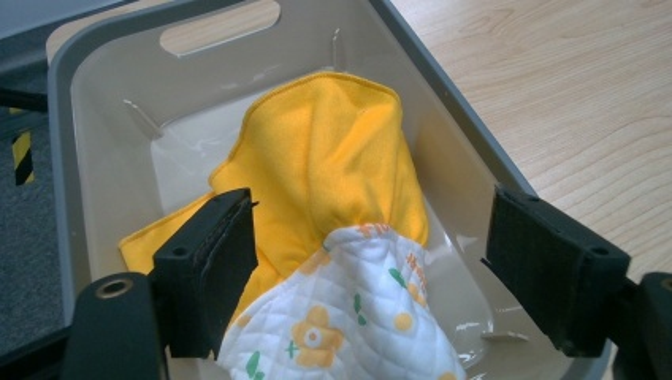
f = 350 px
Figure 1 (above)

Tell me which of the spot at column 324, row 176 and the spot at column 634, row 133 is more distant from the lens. Comparing the spot at column 634, row 133 and the spot at column 324, row 176, the more distant object is the spot at column 634, row 133.
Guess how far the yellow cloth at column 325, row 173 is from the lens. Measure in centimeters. Along the camera's viewing axis, the yellow cloth at column 325, row 173 is 15.1cm out.
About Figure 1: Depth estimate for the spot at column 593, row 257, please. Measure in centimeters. Measured from the camera, the spot at column 593, row 257 is 6.6cm away.
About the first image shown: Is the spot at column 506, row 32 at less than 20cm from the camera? No.
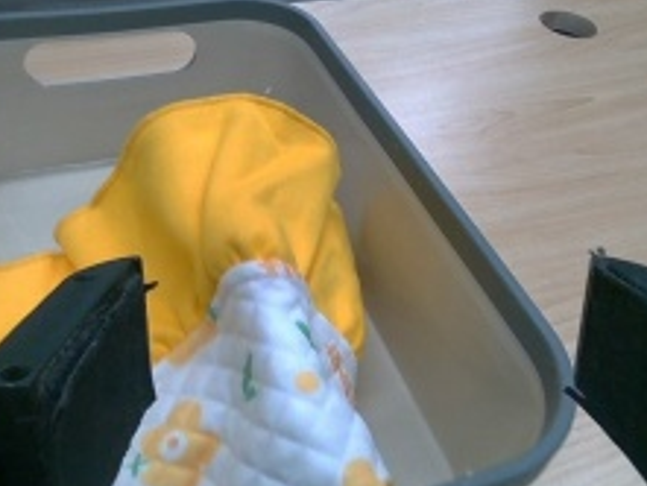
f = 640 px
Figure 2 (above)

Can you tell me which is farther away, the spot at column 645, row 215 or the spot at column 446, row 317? Comparing the spot at column 446, row 317 and the spot at column 645, row 215, the more distant object is the spot at column 645, row 215.
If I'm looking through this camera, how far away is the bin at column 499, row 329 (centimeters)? From the viewpoint of this photo, the bin at column 499, row 329 is 20.7cm away.
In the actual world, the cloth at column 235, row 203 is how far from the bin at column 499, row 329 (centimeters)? The bin at column 499, row 329 lies at a distance from the cloth at column 235, row 203 of about 9.5cm.
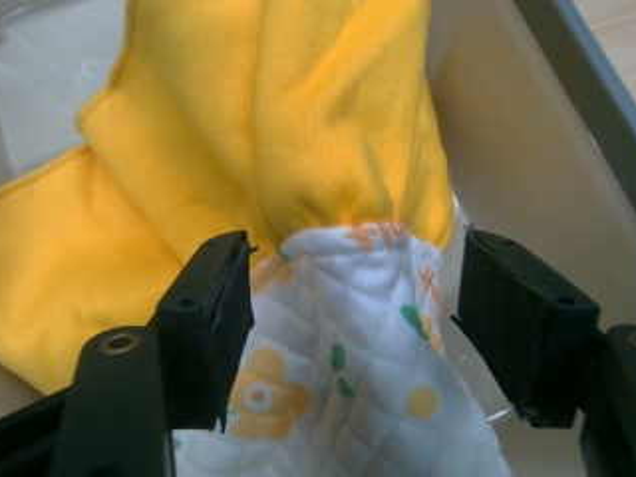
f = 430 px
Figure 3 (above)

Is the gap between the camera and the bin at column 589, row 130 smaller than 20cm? Yes.
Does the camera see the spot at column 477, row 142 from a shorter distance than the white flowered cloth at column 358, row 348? No.
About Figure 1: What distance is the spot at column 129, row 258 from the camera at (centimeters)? The distance between the lens and the spot at column 129, row 258 is 17.1cm.
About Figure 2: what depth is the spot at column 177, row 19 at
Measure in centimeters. The spot at column 177, row 19 is at a depth of 32.0cm.
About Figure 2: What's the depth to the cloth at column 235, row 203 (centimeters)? Seen from the camera, the cloth at column 235, row 203 lies at a depth of 20.9cm.
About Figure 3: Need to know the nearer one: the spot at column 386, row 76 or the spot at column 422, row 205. The spot at column 386, row 76 and the spot at column 422, row 205 differ in depth, and the closer of them is the spot at column 386, row 76.
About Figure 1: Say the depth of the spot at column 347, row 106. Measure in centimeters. Judging by eye, the spot at column 347, row 106 is 16.4cm from the camera.
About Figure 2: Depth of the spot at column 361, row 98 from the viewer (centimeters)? Judging by eye, the spot at column 361, row 98 is 27.7cm from the camera.
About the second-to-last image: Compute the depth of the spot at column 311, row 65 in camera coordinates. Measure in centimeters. The spot at column 311, row 65 has a depth from the camera of 31.6cm.
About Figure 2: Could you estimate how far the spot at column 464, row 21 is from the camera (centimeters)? The distance between the lens and the spot at column 464, row 21 is 54.2cm.
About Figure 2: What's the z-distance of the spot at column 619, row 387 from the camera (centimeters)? The distance from the camera to the spot at column 619, row 387 is 9.2cm.
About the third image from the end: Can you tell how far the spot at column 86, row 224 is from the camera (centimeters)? Measured from the camera, the spot at column 86, row 224 is 16.0cm away.
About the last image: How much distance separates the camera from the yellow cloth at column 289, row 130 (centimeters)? Measured from the camera, the yellow cloth at column 289, row 130 is 9.5cm away.
